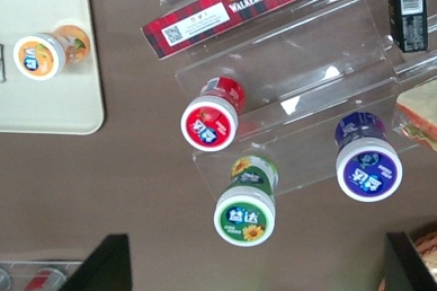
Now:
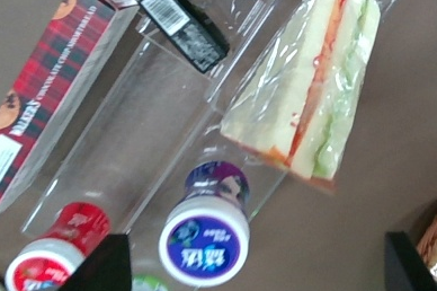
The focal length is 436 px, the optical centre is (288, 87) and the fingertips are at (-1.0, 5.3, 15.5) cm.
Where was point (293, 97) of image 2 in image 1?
out of view
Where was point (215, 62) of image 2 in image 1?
[416, 50]
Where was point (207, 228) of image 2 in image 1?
[382, 164]
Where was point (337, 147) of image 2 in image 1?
out of view
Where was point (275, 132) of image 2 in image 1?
out of view
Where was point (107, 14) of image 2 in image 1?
out of view
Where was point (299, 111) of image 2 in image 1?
out of view
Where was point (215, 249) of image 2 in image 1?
[376, 180]
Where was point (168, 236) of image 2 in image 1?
[354, 155]
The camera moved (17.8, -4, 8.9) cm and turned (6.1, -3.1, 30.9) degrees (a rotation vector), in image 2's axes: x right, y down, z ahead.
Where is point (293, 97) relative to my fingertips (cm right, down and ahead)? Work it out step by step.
Same point in image 1: out of view, so can't triangulate
Depth ≈ 24.1 cm
Right of the camera = (x − centre x) × depth ÷ focal length = (293 − 288) × 24.1 ÷ 436 = 0.3 cm
Down from the camera = (y − centre y) × depth ÷ focal length = (97 − 87) × 24.1 ÷ 436 = 0.6 cm
Offset = (right, down, depth) − fingertips = (0.3, 0.6, 24.1) − (-1.0, 5.3, 15.5) = (1.3, -4.7, 8.6) cm
Is that point where the fingertips would close? no
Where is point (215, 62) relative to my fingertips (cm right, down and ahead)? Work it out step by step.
Same point in image 1: (416, 50)
Lens distortion: small
Corrected for the turn = (416, 50) rotated by (-6.1, 3.1, -30.9) degrees = (414, 27)
Shift in x = 414 − 215 = 199 px
Pixels from centre = 414 − 288 = 126 px
Depth = (focal length × move right − pixels from centre × move ahead) ÷ shift = (436 × 17.8 − 126 × 8.9) ÷ 199 = (7760.8 − 1121.4) ÷ 199 = 6639.4 ÷ 199 = 33.4 cm
Right of the camera = (x − centre x) × depth ÷ focal length = (215 − 288) × 33.4 ÷ 436 = -5.6 cm
Down from the camera = (y − centre y) × depth ÷ focal length = (62 − 87) × 33.4 ÷ 436 = -1.9 cm
Offset = (right, down, depth) − fingertips = (-5.6, -1.9, 33.4) − (-1.0, 5.3, 15.5) = (-4.6, -7.2, 17.9) cm
Is that point where the fingertips would close? no
